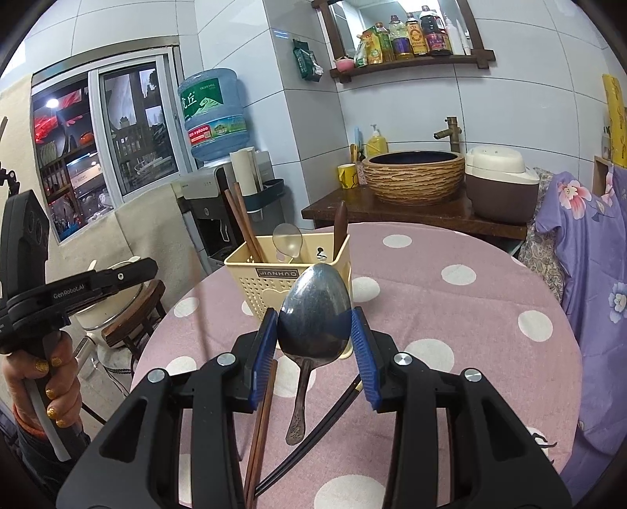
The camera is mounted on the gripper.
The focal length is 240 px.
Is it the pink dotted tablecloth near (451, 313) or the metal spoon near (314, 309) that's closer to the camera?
metal spoon
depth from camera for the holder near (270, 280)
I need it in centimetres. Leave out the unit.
26.3
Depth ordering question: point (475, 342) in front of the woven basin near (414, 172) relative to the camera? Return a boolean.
true
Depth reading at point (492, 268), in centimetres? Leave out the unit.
37.7
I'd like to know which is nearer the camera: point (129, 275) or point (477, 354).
point (129, 275)
